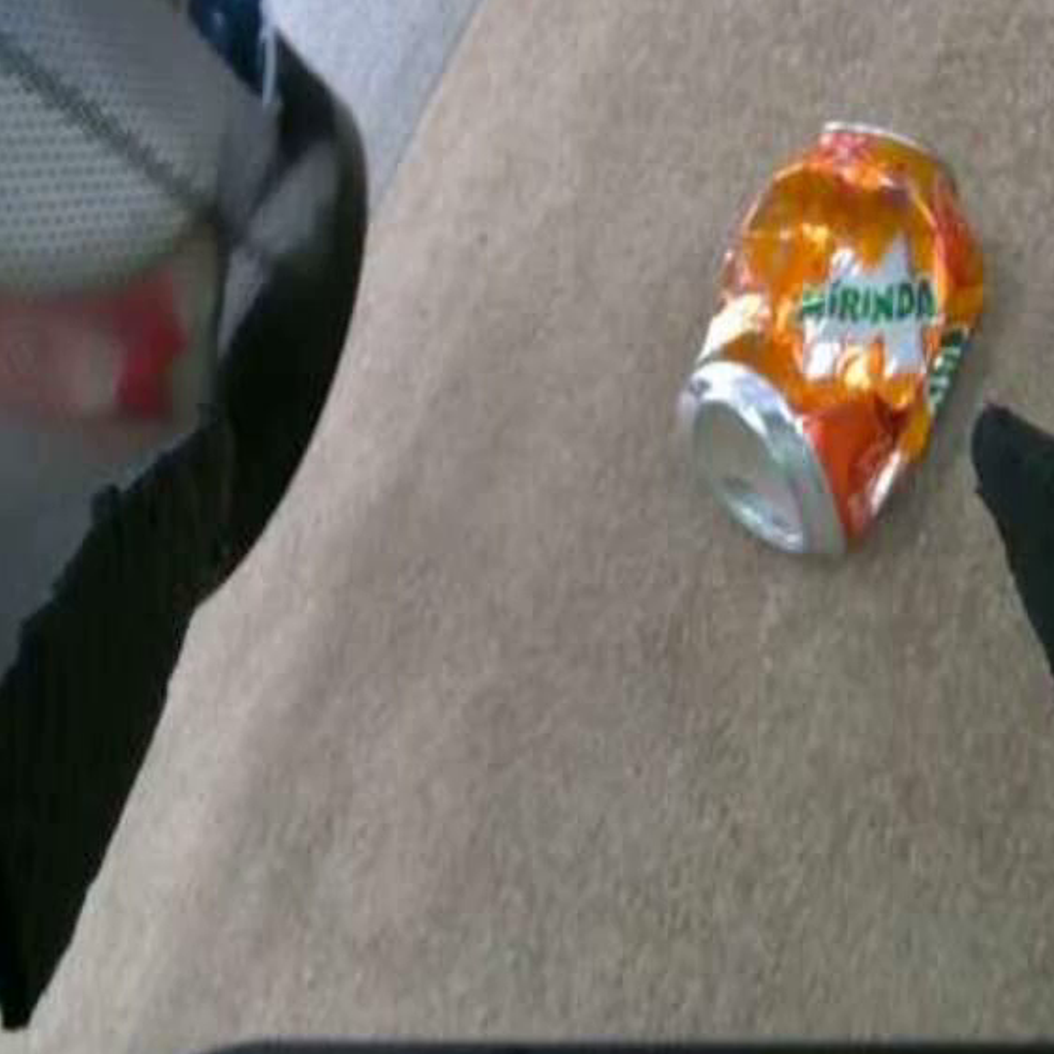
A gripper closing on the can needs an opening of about 0.086 m.
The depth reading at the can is 0.302 m.
